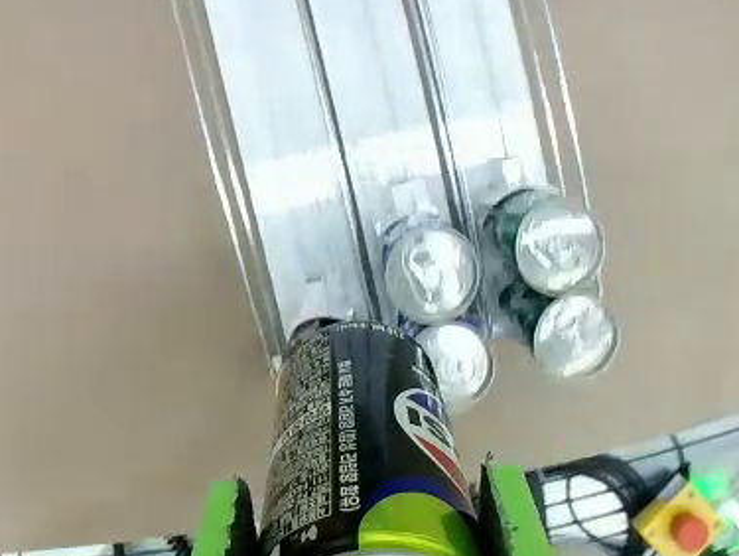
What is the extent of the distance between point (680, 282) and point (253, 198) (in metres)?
0.34

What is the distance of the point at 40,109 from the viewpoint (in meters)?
0.50

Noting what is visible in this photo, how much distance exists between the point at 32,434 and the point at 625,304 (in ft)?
1.64

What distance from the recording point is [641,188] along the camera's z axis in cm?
52.2

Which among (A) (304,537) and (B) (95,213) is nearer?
(A) (304,537)

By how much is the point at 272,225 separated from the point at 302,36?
0.14 meters

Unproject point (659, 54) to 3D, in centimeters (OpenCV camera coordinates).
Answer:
(22.4, -17.3, 50.3)

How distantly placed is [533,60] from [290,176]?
198 mm

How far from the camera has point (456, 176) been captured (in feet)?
1.68

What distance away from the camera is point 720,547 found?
69.1 cm

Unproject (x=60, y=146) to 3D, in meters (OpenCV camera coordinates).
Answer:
(-0.234, -0.103, 0.505)

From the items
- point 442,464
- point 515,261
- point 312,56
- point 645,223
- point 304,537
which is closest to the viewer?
point 304,537

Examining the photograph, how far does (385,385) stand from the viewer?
0.573 feet

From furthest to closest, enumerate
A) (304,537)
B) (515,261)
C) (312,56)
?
1. (312,56)
2. (515,261)
3. (304,537)

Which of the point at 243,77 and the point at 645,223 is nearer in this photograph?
the point at 243,77

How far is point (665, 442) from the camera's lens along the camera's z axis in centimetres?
72.4

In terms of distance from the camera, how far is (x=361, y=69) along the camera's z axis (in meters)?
0.49

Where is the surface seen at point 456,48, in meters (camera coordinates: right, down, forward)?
(0.064, -0.165, 0.494)

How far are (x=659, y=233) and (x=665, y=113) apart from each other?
93 millimetres

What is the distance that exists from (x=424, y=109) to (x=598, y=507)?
0.49 metres

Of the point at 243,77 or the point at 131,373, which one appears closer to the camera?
the point at 243,77

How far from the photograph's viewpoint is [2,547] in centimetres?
57.2

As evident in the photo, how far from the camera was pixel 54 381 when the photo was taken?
21.30 inches
